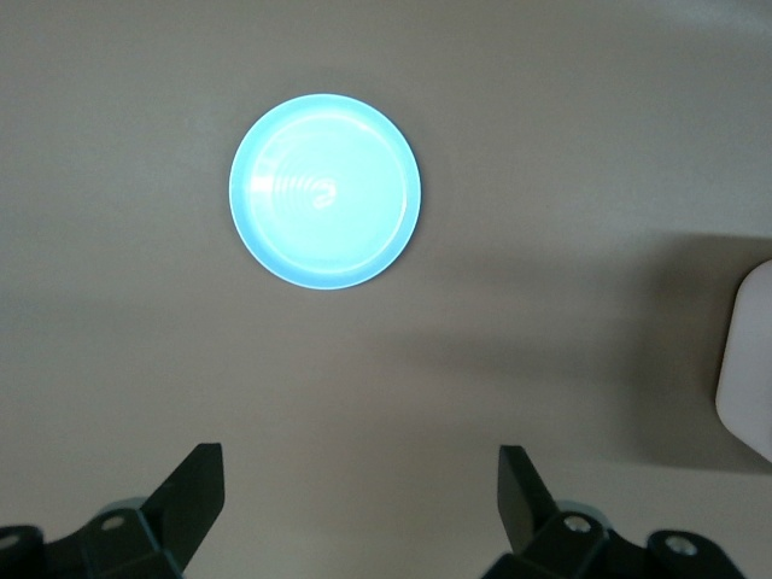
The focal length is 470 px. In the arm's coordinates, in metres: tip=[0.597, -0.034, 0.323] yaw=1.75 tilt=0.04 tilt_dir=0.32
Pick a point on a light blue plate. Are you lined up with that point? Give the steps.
Light blue plate: at (326, 181)
Where the gripper would land: (378, 315)
Offset right in the picture ≈ -0.048 m
Offset up in the picture ≈ 0.137 m
Picture right, in the arm's axes = (cos(yaw), sin(yaw)) = (cos(1.75), sin(1.75)) = (-0.178, 0.984)
Picture up, in the arm's axes = (-sin(yaw), cos(yaw)) = (-0.984, -0.178)
Move = offset right × picture right + offset up × picture up = -0.048 × (-0.178, 0.984) + 0.137 × (-0.984, -0.178) = (-0.126, -0.072) m
Goal = tip + move = (0.597, -0.034) + (-0.126, -0.072) = (0.471, -0.106) m
Length of the move = √((-0.126)² + (-0.072)²) = 0.145 m
Lined up (within 0.02 m)? 0.145 ≥ 0.02, so no
